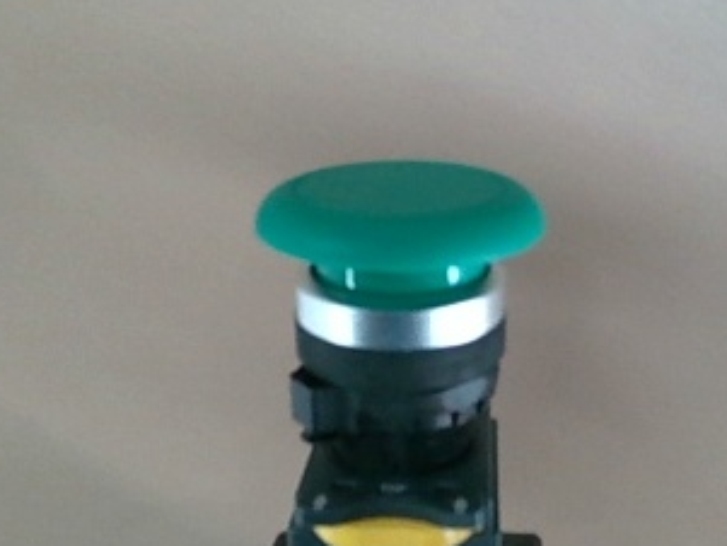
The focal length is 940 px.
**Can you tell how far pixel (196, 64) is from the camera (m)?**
The camera is 0.345m from pixel (196, 64).

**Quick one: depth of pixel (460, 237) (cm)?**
Roughly 11.5cm.

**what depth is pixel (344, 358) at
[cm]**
The depth is 12.0cm.

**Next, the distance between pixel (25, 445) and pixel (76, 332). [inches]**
Looks like 2.3in.

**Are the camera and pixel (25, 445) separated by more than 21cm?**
Yep.

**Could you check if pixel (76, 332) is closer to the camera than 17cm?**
Nope.

